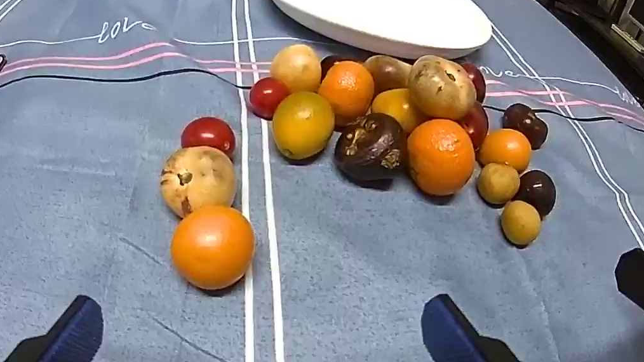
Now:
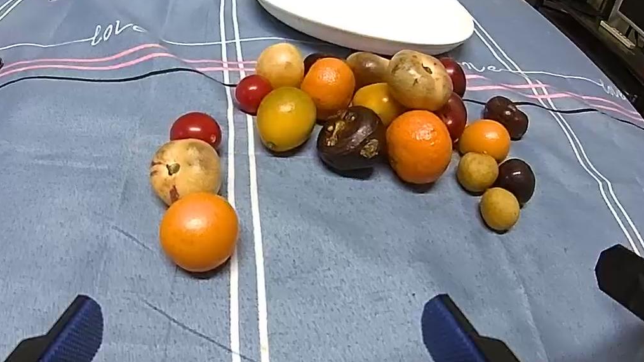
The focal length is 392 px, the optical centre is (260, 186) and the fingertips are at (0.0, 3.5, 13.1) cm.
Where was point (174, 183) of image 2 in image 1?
[187, 194]
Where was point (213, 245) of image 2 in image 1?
[227, 262]
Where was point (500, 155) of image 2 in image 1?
[521, 166]
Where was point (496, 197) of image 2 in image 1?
[519, 211]
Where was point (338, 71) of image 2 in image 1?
[357, 75]
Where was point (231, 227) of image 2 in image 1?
[246, 242]
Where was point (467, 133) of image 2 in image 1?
[489, 142]
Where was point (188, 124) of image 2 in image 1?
[201, 129]
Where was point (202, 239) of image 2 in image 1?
[216, 256]
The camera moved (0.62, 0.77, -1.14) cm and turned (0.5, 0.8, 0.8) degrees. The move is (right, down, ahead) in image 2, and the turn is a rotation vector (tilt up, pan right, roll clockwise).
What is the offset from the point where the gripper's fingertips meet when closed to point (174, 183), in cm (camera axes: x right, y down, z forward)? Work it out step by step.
Match in image 1: (187, 194)
Lens distortion: small
With the camera's turn undone = (187, 194) rotated by (-0.5, -0.8, -0.8) degrees = (181, 199)
Parallax in y = 199 − 183 = 16 px
Pixels from centre = 199 − 186 = 13 px
Depth = (focal length × move down − pixels from centre × move ahead) ÷ parallax = (392 × 0.77 − 13 × (-1.14)) ÷ 16 = (301.84 − (-14.82)) ÷ 16 = 316.66 ÷ 16 = 19.8 cm
Right of the camera = (x − centre x) × depth ÷ focal length = (174 − 260) × 19.8 ÷ 392 = -4.3 cm
Down from the camera = (y − centre y) × depth ÷ focal length = (183 − 186) × 19.8 ÷ 392 = -0.2 cm
From the fingertips = (right, down, depth) − fingertips = (-4.3, -0.2, 19.8) − (0.0, 3.5, 13.1) = (-4.3, -3.7, 6.7) cm
Would closing now pinch that exact spot? no
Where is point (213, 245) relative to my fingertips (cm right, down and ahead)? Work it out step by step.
Match in image 1: (227, 262)
Lens distortion: small
With the camera's turn undone = (227, 262) rotated by (-0.5, -0.8, -0.8) degrees = (223, 266)
Parallax in y = 266 − 245 = 21 px
Pixels from centre = 266 − 186 = 80 px
Depth = (focal length × move down − pixels from centre × move ahead) ÷ parallax = (392 × 0.77 − 80 × (-1.14)) ÷ 21 = (301.84 − (-91.2)) ÷ 21 = 393.04 ÷ 21 = 18.7 cm
Right of the camera = (x − centre x) × depth ÷ focal length = (213 − 260) × 18.7 ÷ 392 = -2.2 cm
Down from the camera = (y − centre y) × depth ÷ focal length = (245 − 186) × 18.7 ÷ 392 = 2.8 cm
From the fingertips = (right, down, depth) − fingertips = (-2.2, 2.8, 18.7) − (0.0, 3.5, 13.1) = (-2.2, -0.7, 5.6) cm
Would closing now pinch that exact spot? no
